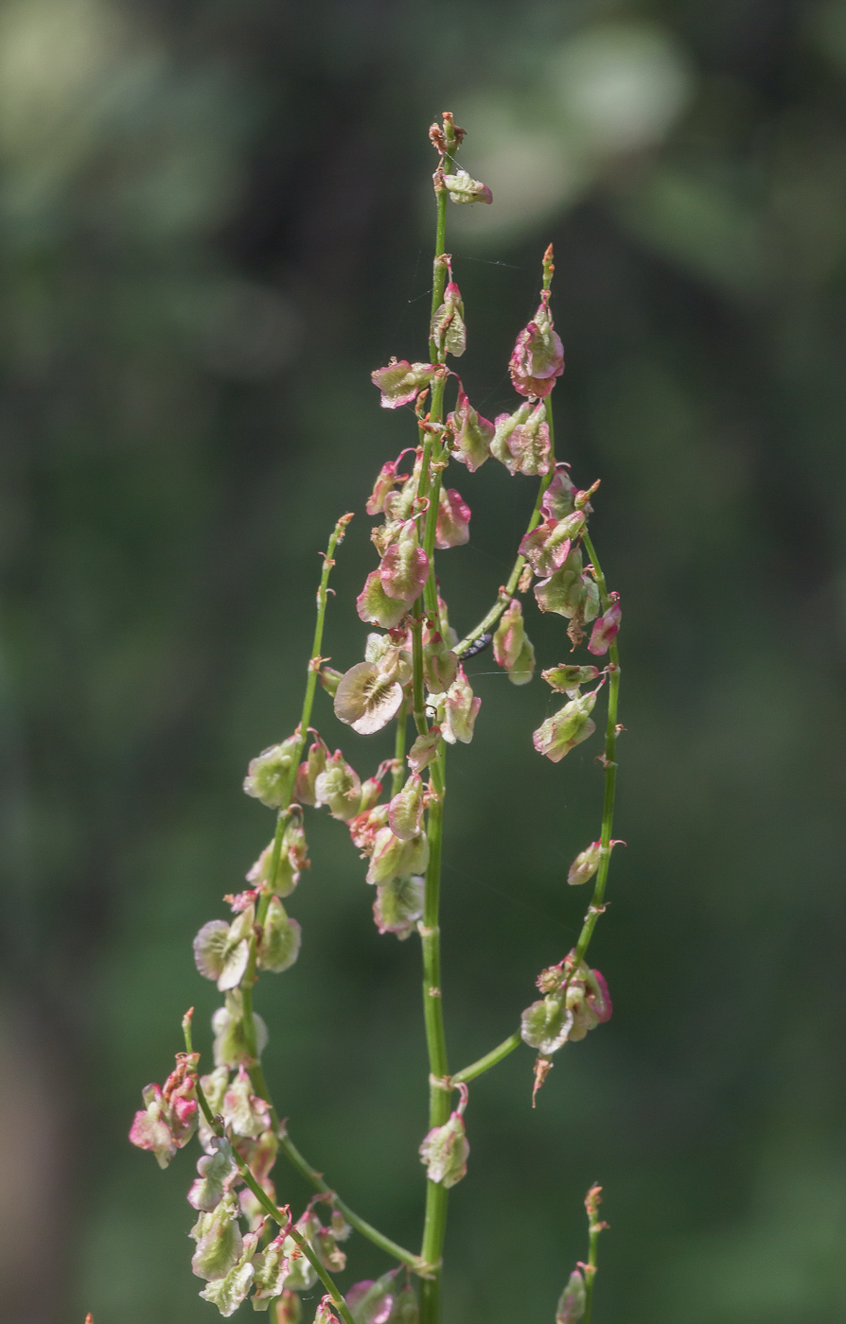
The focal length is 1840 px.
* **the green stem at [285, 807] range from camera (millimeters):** 132
